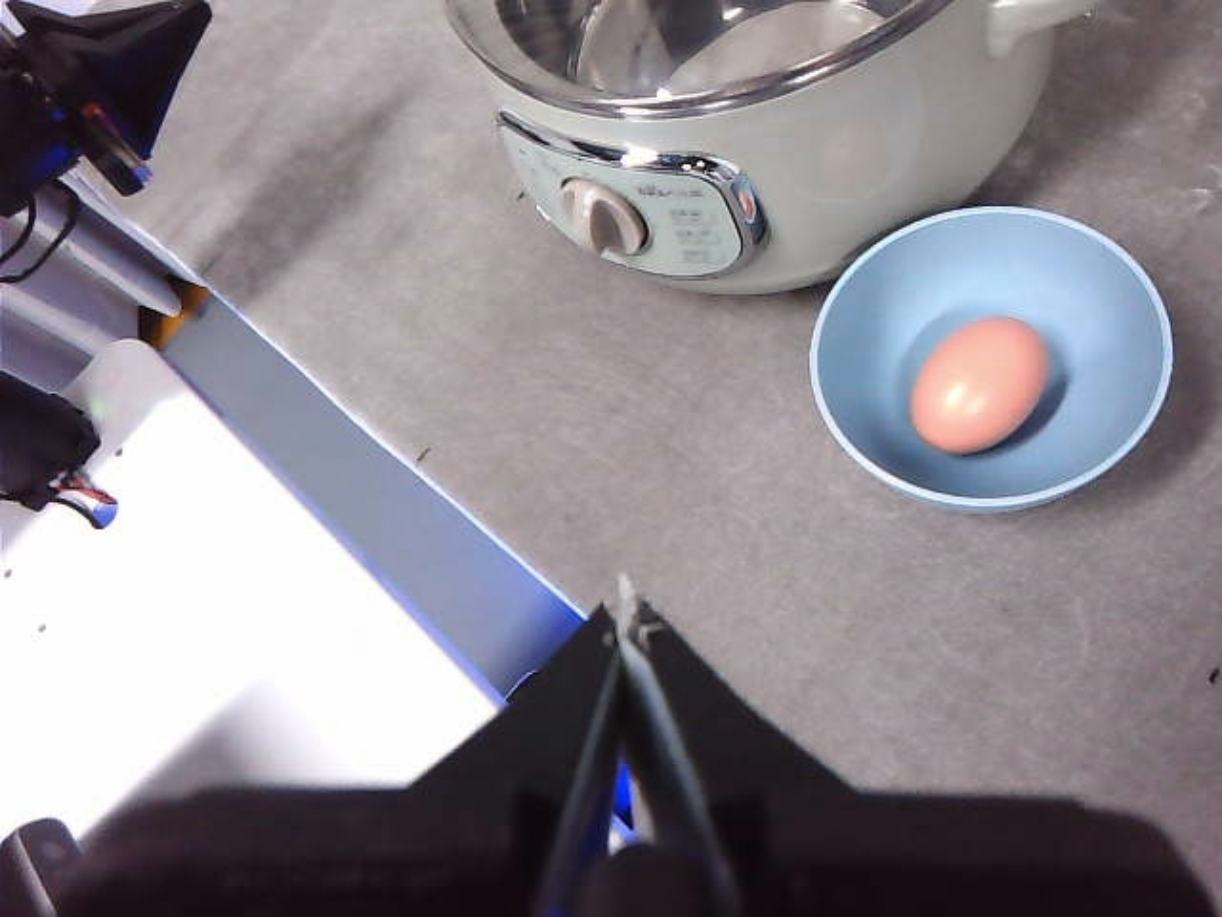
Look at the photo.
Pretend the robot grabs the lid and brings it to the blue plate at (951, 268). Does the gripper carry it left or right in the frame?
Right.
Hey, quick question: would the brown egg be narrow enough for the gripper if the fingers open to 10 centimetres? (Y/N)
Y.
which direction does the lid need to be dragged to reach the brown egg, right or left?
Right.
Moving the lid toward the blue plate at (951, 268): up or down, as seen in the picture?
Down.
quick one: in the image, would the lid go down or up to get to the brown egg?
Down.
